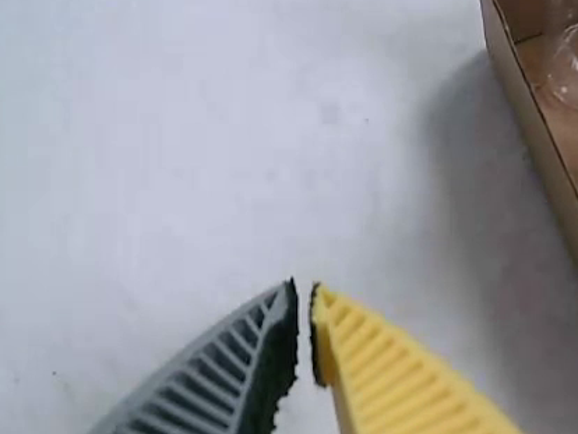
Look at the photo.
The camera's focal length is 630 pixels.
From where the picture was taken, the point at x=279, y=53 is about 25.3 centimeters away.
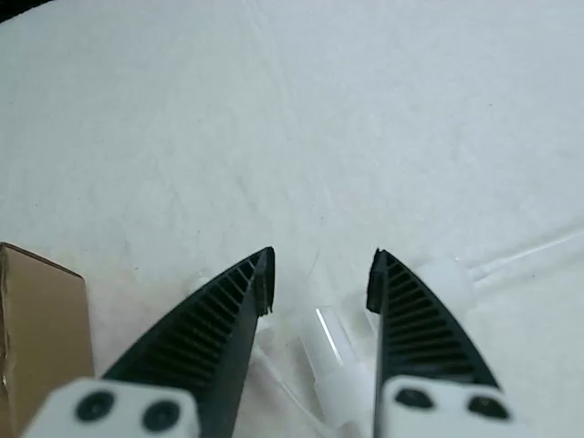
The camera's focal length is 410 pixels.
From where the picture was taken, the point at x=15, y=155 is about 32.8 centimeters away.
